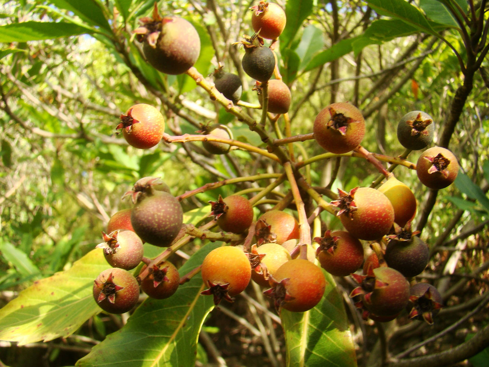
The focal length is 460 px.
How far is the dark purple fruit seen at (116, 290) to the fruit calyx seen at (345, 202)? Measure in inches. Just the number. 2.4
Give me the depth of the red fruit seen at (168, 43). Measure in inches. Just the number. 4.0
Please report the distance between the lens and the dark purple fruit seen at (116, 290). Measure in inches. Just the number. 4.4
